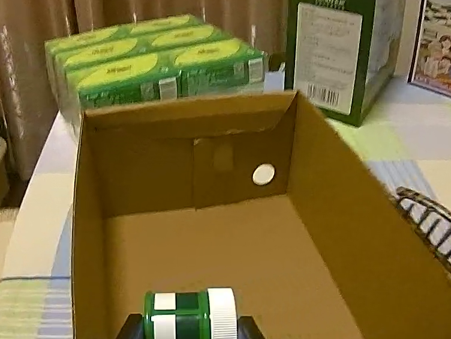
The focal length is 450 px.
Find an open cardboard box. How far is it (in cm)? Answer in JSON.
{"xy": [348, 193], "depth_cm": 35.1}
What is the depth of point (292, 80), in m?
0.638
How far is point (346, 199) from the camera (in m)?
0.356
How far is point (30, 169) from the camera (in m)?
1.760
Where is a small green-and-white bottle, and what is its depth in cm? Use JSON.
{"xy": [189, 330], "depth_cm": 13.4}
